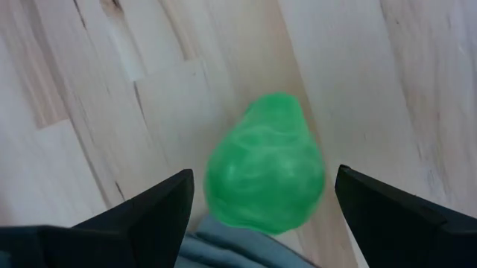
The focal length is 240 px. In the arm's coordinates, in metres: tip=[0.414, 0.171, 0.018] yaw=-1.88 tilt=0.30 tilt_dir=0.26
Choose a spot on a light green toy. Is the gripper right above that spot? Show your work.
Light green toy: at (264, 182)
Spot straight below the gripper: (263, 178)
Offset right in the image ≈ 0.003 m
Offset up in the image ≈ 0.005 m
Image right, in the arm's axes = (cos(yaw), sin(yaw)) = (cos(-1.88), sin(-1.88)) = (-0.304, -0.953)
Image up, in the arm's axes = (-sin(yaw), cos(yaw)) = (0.953, -0.304)
Move = offset right · image right + offset up · image up = 0.003 · (-0.304, -0.953) + 0.005 · (0.953, -0.304) = (0.004, -0.004) m
Goal = tip + move = (0.414, 0.171) + (0.004, -0.004) = (0.418, 0.167) m
Distance to move = √(0.004² + (-0.004)²) = 0.006 m
Lined up (within 0.02 m)? 0.006 < 0.02, so yes
